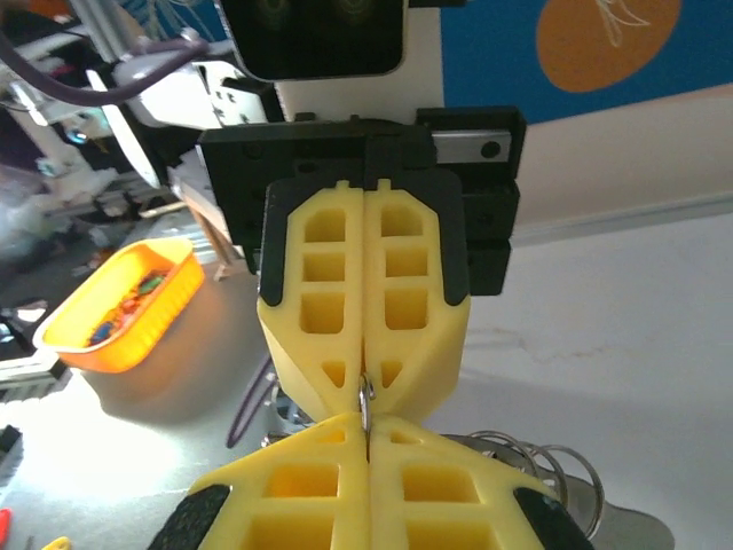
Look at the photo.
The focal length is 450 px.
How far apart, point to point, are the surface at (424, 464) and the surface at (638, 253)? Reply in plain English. The 3D distance between the surface at (424, 464) and the surface at (638, 253) comes to 600 mm.
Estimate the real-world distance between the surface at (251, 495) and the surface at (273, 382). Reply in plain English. The vector from the surface at (251, 495) to the surface at (273, 382) has a length of 494 mm.
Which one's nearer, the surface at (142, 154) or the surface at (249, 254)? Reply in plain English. Of the surface at (142, 154) and the surface at (249, 254), nearest the camera position is the surface at (249, 254).
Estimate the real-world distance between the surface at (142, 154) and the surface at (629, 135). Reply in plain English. Straight-line distance, the surface at (142, 154) to the surface at (629, 135): 620 mm.
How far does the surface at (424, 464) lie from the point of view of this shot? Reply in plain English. From the viewpoint of this photo, the surface at (424, 464) is 71 mm away.
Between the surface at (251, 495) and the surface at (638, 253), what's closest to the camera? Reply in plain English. The surface at (251, 495) and the surface at (638, 253) differ in depth, and the closer of them is the surface at (251, 495).
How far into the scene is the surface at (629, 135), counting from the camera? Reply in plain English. Seen from the camera, the surface at (629, 135) lies at a depth of 626 mm.
